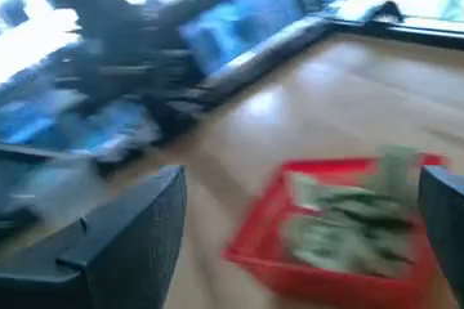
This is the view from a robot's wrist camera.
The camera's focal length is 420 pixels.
<question>Is the red basket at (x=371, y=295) positioned to the left or right of the gripper in this frame?</question>
<answer>Right.</answer>
<question>Would moving the gripper 6.4 centimeters in its pointing direction leave it still before the red basket?</question>
<answer>Yes.</answer>
